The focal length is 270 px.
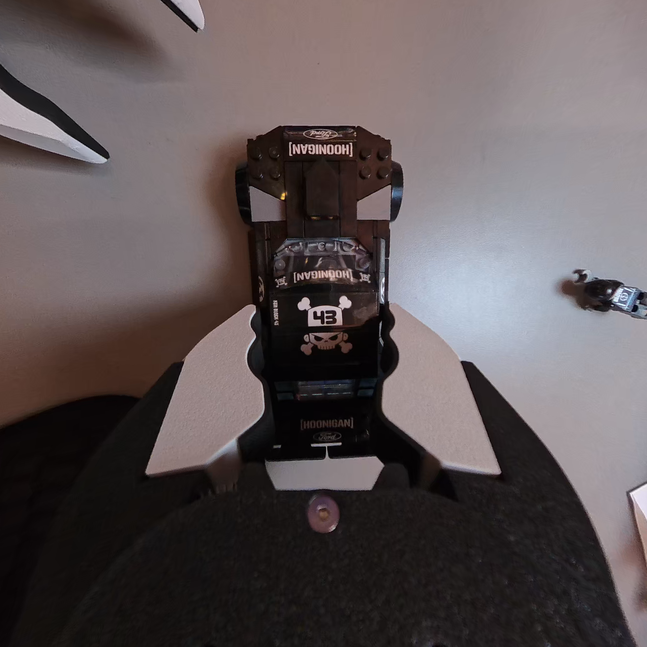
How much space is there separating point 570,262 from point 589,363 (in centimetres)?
7.5

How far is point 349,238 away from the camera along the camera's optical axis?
126 mm

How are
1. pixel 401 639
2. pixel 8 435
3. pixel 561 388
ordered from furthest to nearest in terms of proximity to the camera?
pixel 561 388
pixel 8 435
pixel 401 639

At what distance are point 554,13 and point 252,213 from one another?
205 mm

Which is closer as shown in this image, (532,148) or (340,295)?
(340,295)

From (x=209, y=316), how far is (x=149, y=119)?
0.104 meters

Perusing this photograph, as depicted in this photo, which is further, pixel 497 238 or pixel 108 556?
pixel 497 238

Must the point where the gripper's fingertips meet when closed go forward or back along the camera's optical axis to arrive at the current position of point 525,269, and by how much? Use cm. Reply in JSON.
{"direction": "forward", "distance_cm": 3.2}

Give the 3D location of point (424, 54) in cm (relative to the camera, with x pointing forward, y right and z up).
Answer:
(14.8, 5.5, 14.7)

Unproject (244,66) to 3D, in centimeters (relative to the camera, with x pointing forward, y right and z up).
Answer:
(13.8, -4.0, 13.1)

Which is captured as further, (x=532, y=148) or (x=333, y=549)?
(x=532, y=148)

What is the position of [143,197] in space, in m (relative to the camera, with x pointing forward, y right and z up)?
(0.143, -0.094, 0.066)

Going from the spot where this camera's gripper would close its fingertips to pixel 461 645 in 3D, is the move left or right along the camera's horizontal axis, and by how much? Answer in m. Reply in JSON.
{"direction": "right", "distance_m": 0.019}

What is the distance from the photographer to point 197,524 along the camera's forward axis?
48 mm

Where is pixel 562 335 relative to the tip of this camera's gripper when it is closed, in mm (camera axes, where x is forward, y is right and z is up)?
(44, 166, -17)

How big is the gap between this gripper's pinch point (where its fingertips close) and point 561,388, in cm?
18.7

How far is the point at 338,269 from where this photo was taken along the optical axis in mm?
122

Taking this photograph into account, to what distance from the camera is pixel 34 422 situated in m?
0.143

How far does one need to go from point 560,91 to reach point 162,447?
0.262 metres

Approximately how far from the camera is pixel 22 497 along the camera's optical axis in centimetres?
14.0

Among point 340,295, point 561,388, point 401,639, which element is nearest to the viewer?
point 401,639

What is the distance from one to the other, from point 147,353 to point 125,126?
0.118 m

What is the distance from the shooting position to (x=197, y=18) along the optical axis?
101 mm

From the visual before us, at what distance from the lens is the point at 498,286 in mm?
176

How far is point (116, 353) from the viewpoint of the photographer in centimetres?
15.4

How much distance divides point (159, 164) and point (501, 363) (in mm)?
239

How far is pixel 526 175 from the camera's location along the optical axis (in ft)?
0.544
